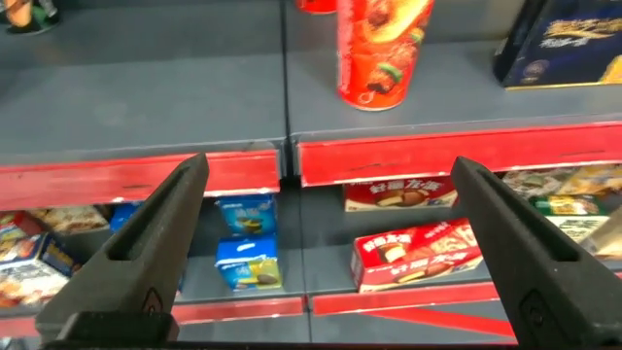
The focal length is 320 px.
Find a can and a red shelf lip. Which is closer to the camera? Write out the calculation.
Can: pixel (381, 24), depth ~ 23.2 cm
Red shelf lip: pixel (372, 158), depth ~ 27.9 cm
Depths: 23.2 < 27.9
Answer: can
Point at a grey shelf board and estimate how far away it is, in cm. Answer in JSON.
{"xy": [148, 81], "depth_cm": 33.8}
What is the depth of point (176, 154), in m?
0.278
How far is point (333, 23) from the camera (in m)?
0.385
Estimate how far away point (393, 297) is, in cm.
58.1
